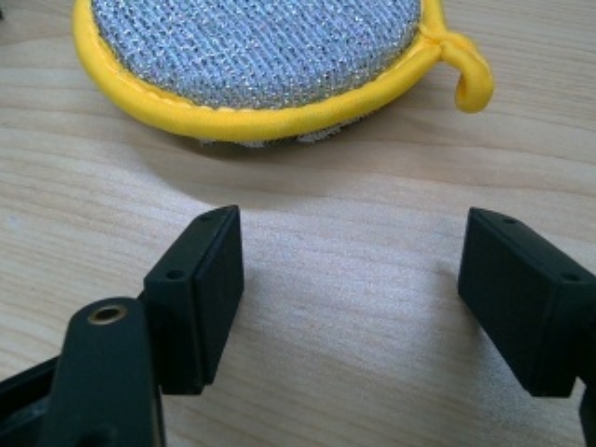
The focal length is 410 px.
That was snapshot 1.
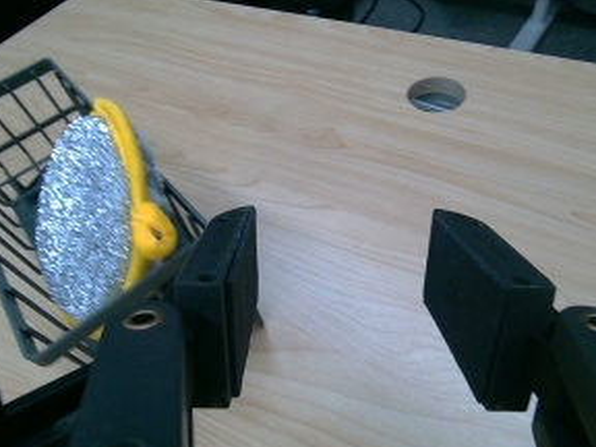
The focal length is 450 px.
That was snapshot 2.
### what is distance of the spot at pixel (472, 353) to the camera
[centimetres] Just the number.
8.2

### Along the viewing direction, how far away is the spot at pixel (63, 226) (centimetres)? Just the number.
23.0

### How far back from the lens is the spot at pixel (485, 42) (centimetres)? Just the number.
147.1

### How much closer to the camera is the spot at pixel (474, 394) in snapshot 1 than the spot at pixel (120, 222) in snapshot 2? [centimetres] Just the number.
10.3

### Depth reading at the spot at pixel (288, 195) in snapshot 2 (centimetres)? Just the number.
34.7

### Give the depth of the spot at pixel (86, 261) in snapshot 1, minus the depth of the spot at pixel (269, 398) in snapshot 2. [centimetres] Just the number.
-13.9

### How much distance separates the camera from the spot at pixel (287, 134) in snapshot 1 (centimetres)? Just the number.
11.1

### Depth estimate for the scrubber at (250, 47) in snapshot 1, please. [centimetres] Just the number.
11.1

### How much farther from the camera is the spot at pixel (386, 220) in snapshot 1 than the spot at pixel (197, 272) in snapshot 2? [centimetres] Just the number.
4.0

